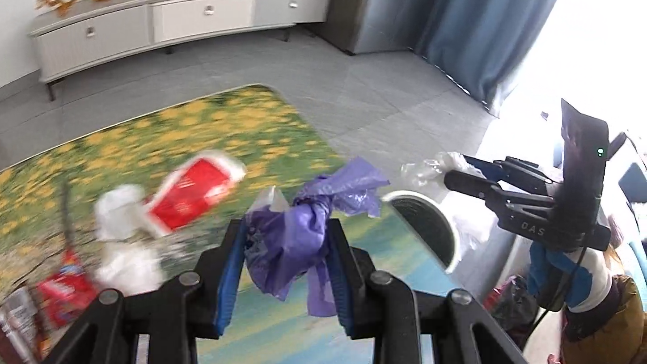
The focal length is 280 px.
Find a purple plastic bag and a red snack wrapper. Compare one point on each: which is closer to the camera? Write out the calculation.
Purple plastic bag: pixel (285, 247), depth ≈ 9.7 cm
Red snack wrapper: pixel (205, 179), depth ≈ 29.8 cm
Depths: 9.7 < 29.8
Answer: purple plastic bag
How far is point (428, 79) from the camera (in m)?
1.815
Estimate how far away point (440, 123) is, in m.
1.418
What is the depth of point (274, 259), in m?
0.100
